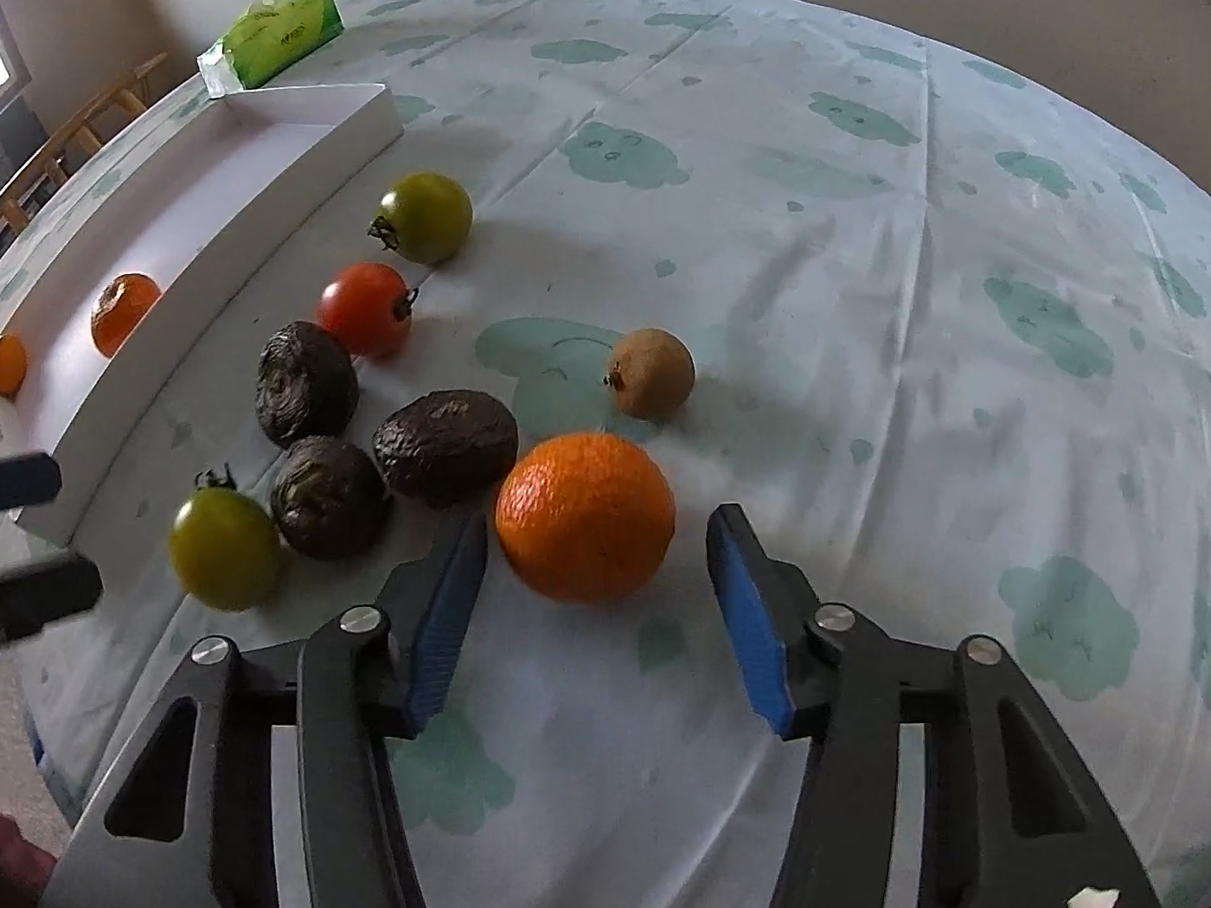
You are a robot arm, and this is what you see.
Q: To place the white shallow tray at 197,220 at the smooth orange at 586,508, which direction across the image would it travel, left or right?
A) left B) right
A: B) right
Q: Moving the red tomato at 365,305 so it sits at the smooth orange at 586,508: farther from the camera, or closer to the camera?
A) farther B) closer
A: B) closer
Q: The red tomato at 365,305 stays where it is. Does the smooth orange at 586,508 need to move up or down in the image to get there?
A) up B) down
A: A) up
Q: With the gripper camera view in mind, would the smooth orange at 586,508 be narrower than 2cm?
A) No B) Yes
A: A) No
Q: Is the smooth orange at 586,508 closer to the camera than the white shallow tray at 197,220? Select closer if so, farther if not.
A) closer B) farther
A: A) closer
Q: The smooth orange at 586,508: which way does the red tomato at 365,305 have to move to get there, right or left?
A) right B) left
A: A) right
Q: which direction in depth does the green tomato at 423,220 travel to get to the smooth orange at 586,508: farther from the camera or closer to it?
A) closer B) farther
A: A) closer
